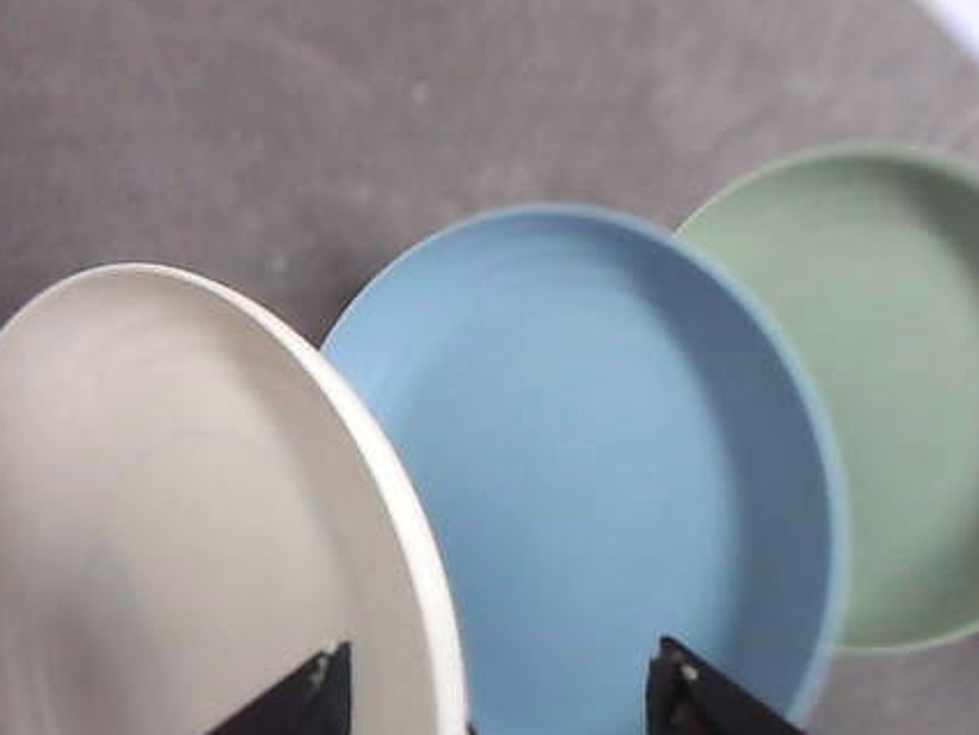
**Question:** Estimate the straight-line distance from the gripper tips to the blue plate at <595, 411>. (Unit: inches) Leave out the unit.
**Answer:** 8.6

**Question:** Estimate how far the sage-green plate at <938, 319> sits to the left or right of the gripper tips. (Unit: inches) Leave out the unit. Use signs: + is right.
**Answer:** 6.8

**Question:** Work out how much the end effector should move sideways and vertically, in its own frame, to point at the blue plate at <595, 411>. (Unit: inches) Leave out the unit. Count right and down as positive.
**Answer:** 1.2, 1.3

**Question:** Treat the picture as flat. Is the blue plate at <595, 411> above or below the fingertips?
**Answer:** above

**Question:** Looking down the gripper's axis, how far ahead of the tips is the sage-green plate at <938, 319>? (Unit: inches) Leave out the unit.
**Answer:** 11.7

